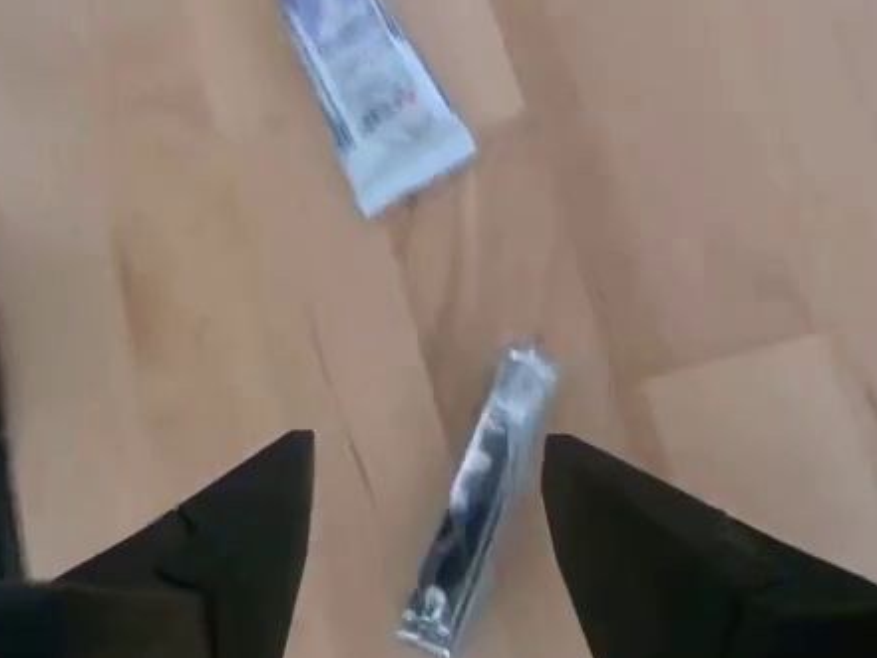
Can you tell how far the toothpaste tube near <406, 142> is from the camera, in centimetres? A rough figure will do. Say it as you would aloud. eighteen centimetres
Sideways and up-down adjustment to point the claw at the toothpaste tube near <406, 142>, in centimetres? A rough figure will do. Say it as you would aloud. left by zero centimetres and up by five centimetres
